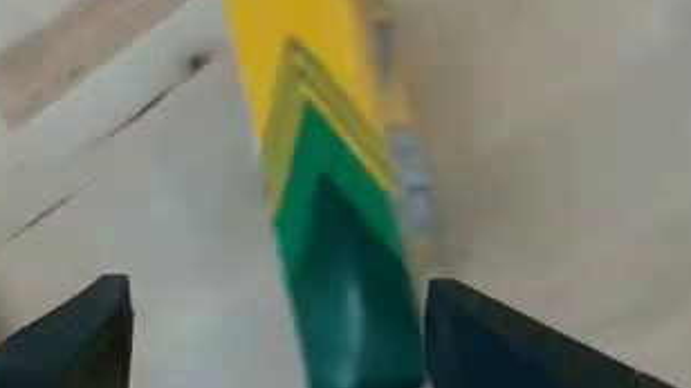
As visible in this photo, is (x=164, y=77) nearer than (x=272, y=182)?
No

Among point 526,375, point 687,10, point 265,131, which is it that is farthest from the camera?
point 687,10

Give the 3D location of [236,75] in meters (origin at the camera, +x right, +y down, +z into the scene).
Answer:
(-0.034, -0.037, 0.223)

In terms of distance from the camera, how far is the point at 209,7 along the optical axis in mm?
221

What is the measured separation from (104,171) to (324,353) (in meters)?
0.111

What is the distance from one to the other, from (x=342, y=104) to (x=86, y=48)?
0.363 ft

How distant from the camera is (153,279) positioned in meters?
0.231

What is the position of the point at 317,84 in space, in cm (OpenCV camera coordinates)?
(-0.6, -2.3, 15.4)

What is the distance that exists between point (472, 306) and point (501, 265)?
0.429 ft

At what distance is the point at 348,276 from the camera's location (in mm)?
154

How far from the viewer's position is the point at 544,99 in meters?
0.220

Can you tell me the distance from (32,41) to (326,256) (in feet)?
0.444

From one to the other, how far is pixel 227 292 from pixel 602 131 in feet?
0.395

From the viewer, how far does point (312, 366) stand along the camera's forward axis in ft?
0.511

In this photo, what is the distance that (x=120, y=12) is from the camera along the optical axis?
222 mm

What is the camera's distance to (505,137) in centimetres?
22.1

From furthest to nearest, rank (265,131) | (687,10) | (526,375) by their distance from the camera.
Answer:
(687,10)
(265,131)
(526,375)

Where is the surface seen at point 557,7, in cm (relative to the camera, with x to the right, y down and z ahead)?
(5.9, -5.3, 21.7)

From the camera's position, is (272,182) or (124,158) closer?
(272,182)

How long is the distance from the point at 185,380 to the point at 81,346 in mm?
165

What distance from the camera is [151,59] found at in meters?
0.223

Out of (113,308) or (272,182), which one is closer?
(113,308)

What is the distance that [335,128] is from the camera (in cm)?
15.5
